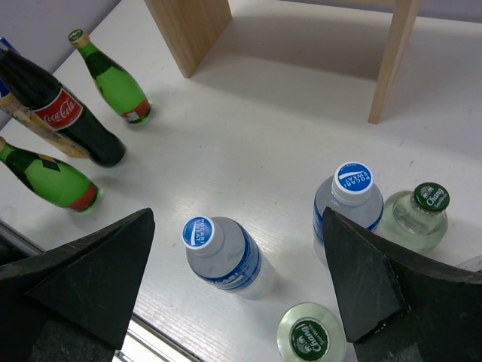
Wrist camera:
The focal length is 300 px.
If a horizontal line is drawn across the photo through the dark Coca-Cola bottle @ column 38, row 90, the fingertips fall below it.
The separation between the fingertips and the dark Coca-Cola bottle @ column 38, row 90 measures 0.403 metres.
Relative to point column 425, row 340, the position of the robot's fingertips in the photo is higher.
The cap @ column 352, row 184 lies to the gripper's right.
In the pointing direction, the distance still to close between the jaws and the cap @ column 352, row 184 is 0.061 metres.
